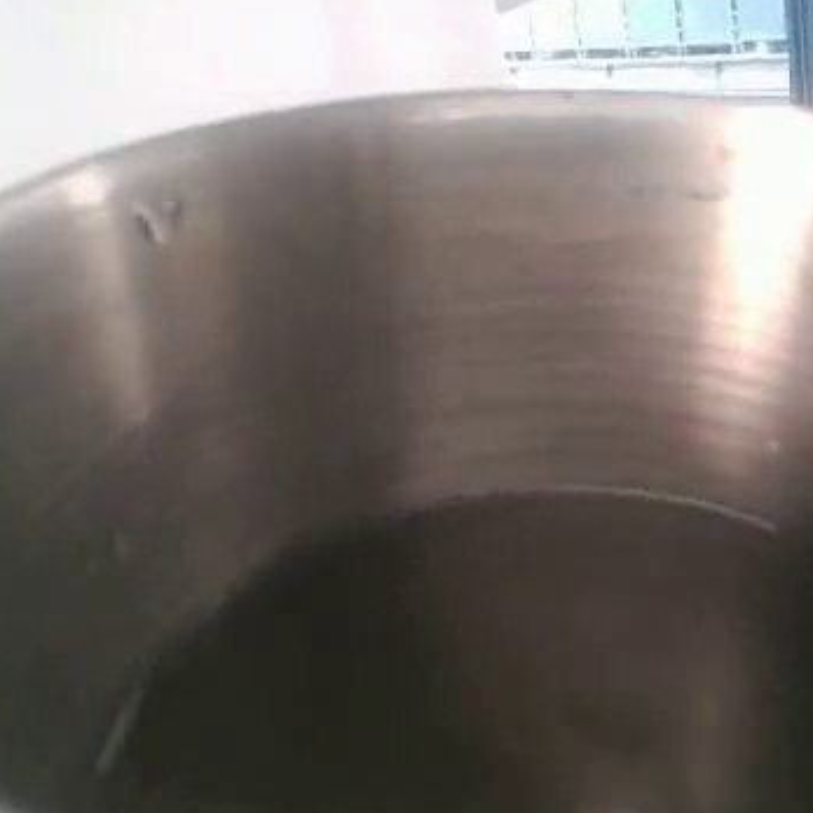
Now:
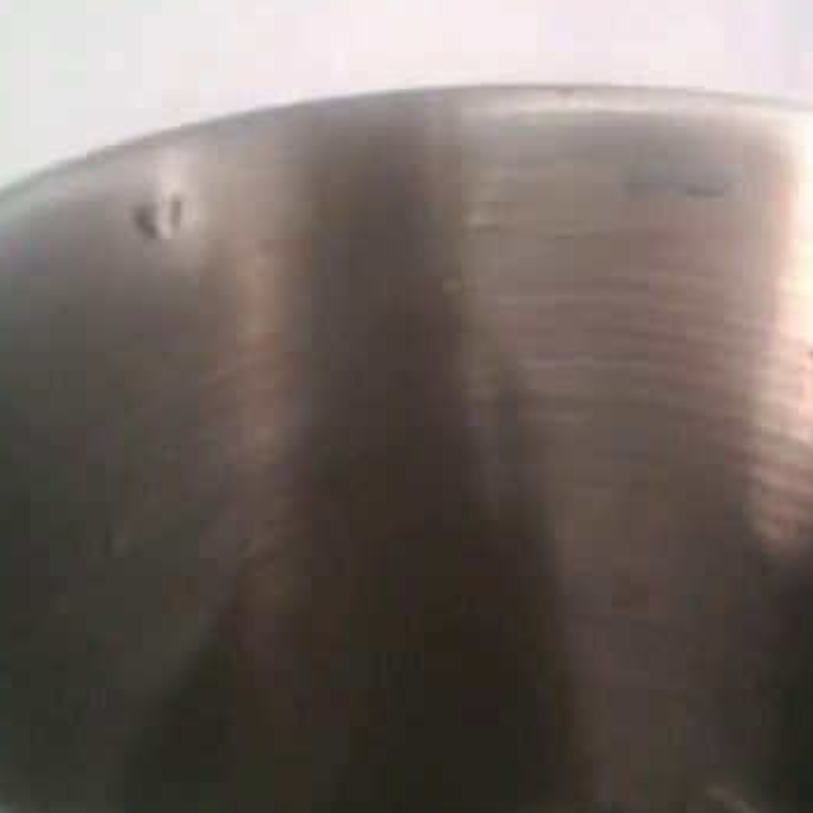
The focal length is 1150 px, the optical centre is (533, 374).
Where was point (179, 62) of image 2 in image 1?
out of view
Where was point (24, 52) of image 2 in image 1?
out of view
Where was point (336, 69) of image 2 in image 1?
out of view
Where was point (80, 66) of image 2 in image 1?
out of view
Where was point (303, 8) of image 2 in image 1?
out of view
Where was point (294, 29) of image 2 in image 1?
out of view
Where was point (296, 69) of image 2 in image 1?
out of view
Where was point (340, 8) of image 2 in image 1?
out of view
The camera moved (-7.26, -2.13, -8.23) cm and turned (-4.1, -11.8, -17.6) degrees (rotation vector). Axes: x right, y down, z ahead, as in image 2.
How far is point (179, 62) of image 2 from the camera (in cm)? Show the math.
Match in image 1: out of view, so can't triangulate
Depth ≈ 46.5 cm
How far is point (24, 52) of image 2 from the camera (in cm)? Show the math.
Match in image 1: out of view, so can't triangulate
Depth ≈ 42.8 cm
